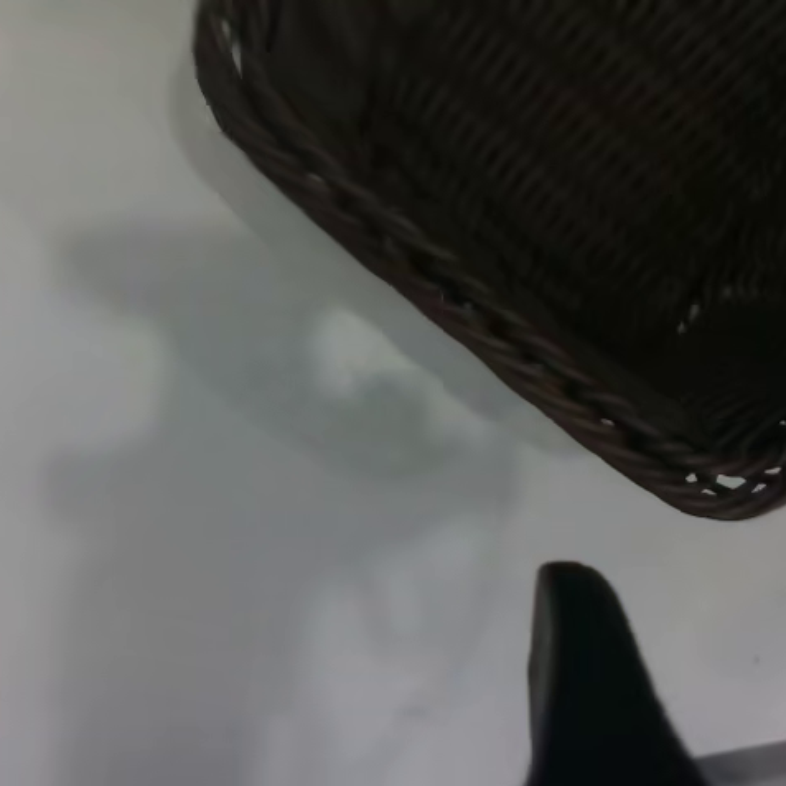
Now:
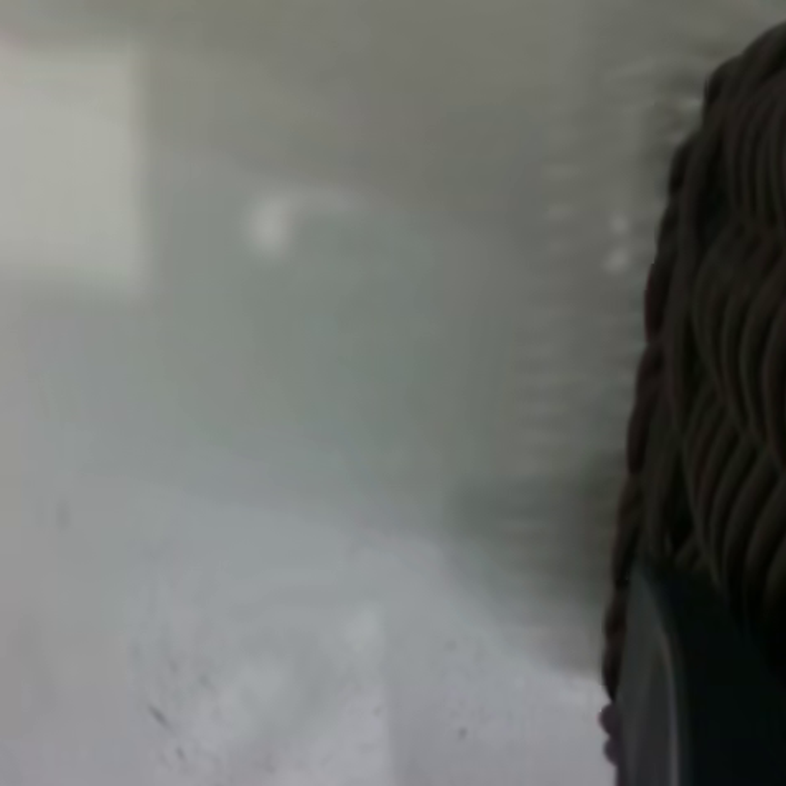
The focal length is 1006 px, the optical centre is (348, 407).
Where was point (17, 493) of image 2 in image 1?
[236, 319]
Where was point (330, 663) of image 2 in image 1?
[426, 375]
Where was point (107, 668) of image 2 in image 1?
[308, 406]
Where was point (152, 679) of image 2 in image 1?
[333, 408]
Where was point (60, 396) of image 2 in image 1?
[242, 262]
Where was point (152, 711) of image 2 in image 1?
[339, 426]
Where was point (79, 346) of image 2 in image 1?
[244, 234]
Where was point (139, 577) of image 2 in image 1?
[309, 350]
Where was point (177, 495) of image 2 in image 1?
[314, 299]
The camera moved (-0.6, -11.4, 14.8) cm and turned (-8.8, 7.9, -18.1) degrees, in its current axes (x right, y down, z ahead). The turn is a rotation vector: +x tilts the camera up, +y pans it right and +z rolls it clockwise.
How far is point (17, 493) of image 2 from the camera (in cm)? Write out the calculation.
Same point in image 1: (236, 319)
Lens distortion: small
Corrected for the turn = (236, 319) rotated by (8.8, -7.9, 18.1) degrees = (149, 103)
Parallax in y = 103 − 493 = -390 px
Pixels from centre = 103 − 407 = -304 px
Depth = (focal length × move down − pixels from centre × move ahead) ÷ parallax = (1006 × (-11.4) − (-304) × 14.8) ÷ (-390) = (-11468.4 − (-4499.2)) ÷ (-390) = -6969.2 ÷ (-390) = 17.9 cm
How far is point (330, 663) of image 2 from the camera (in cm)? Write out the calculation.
Same point in image 1: (426, 375)
Lens distortion: small
Corrected for the turn = (426, 375) rotated by (8.8, -7.9, 18.1) degrees = (320, 225)
Parallax in y = 225 − 663 = -438 px
Pixels from centre = 225 − 407 = -182 px
Depth = (focal length × move down − pixels from centre × move ahead) ÷ parallax = (1006 × (-11.4) − (-182) × 14.8) ÷ (-438) = (-11468.4 − (-2693.6)) ÷ (-438) = -8774.8 ÷ (-438) = 20.0 cm
